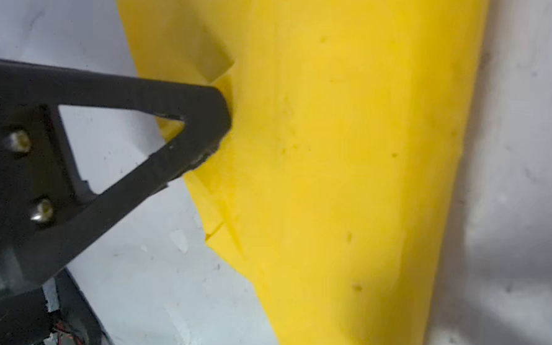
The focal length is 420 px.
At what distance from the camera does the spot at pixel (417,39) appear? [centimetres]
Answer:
Approx. 8.1 centimetres.
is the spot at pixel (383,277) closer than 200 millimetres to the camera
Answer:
Yep.
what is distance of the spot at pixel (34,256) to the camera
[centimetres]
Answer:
Approx. 13.2 centimetres.
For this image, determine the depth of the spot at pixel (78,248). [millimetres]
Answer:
Approx. 137 millimetres.
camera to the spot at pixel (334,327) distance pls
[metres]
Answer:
Approx. 0.119 metres.
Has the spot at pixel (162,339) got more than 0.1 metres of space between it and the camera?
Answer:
Yep.
